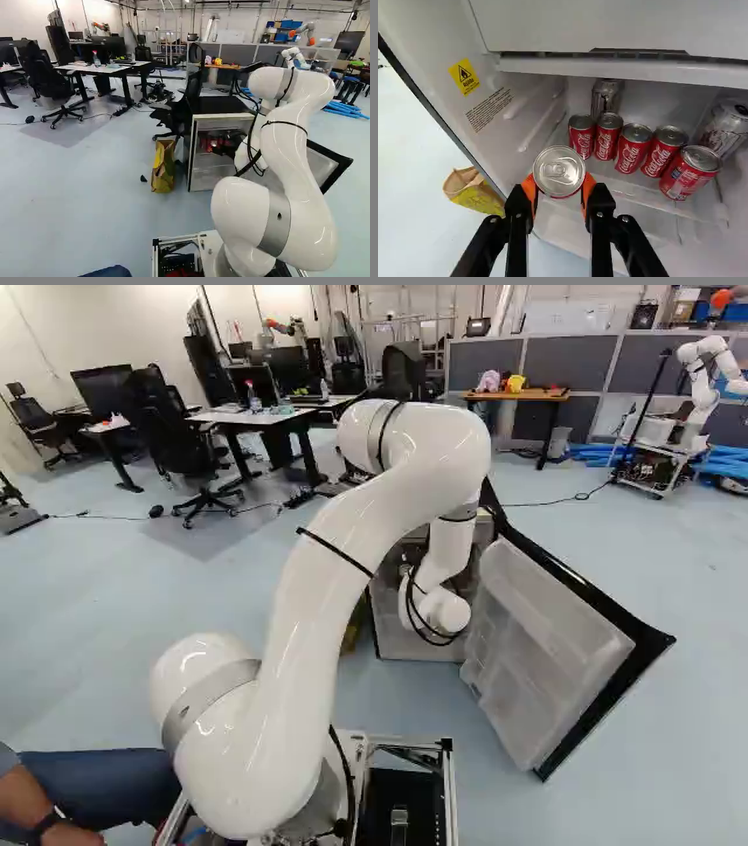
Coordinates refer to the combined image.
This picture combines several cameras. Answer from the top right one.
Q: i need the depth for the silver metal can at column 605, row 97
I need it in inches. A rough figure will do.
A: around 13 in
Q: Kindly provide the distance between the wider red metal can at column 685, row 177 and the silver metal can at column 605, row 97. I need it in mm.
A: around 211 mm
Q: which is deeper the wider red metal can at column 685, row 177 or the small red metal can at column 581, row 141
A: the small red metal can
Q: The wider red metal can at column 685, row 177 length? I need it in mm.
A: around 111 mm
